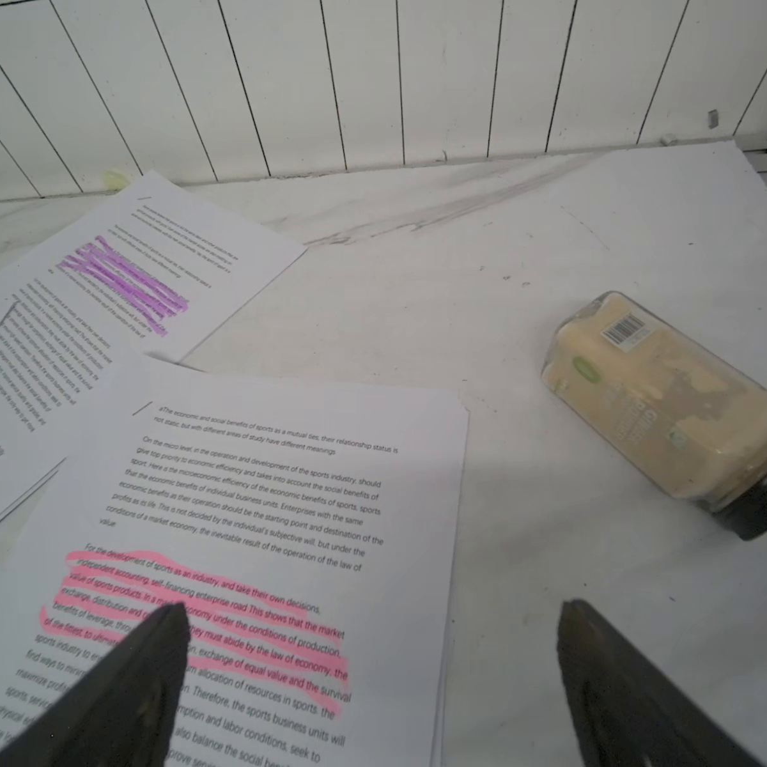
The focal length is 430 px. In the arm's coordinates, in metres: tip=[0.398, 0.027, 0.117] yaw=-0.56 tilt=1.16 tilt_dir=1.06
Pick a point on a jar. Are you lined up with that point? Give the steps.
Jar: at (682, 406)
Where the gripper would land if it went straight down: (394, 688)
Offset right in the picture ~ 0.122 m
Offset up in the picture ~ 0.085 m
Picture right, in the arm's axes = (cos(yaw), sin(yaw)) = (cos(-0.56), sin(-0.56)) = (0.847, -0.531)
Picture up, in the arm's axes = (-sin(yaw), cos(yaw)) = (0.531, 0.847)
Move = offset right * picture right + offset up * picture up = 0.122 * (0.847, -0.531) + 0.085 * (0.531, 0.847) = (0.148, 0.007) m
Target = tip + move = (0.398, 0.027) + (0.148, 0.007) = (0.546, 0.034) m
Distance to move = sqrt(0.148**2 + 0.007**2) = 0.148 m
Lined up (within 0.02 m)? 0.148 >= 0.02, so no
